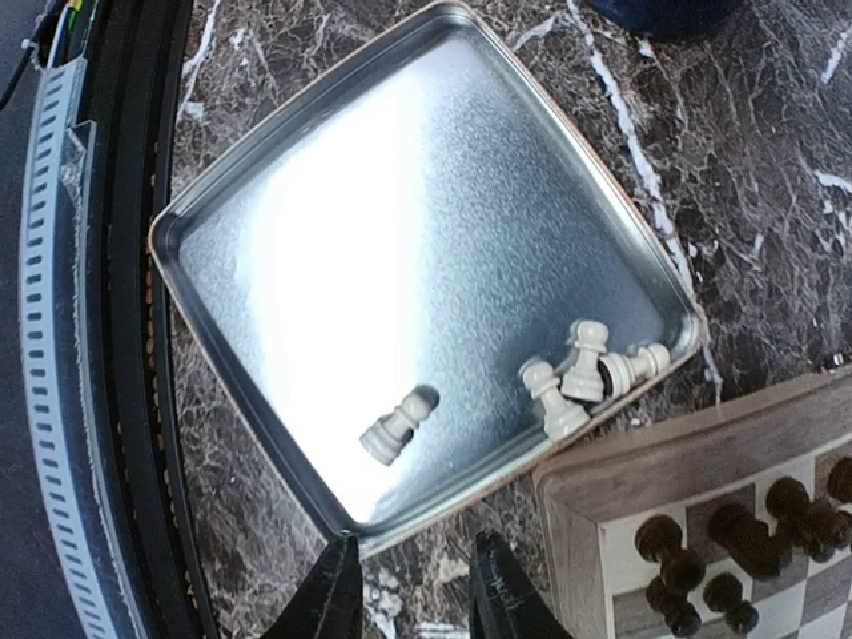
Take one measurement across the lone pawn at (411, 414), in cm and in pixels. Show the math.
Physical span ~ 3.4 cm
Edges: (371, 455), (436, 390)
Span in pixels = sqrt((436 - 371)**2 + (455 - 390)**2) = 92 px
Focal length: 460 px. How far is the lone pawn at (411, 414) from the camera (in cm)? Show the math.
Depth = focal length * physical span / span in pixels = 460 * 3.4 / 92 = 17.0 cm
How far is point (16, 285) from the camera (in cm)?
20.6
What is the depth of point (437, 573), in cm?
17.3
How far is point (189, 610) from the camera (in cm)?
19.5
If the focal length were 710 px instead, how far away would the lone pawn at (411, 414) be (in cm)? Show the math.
Depth = focal length * physical span / span in pixels = 710 * 3.4 / 92 = 26.2 cm
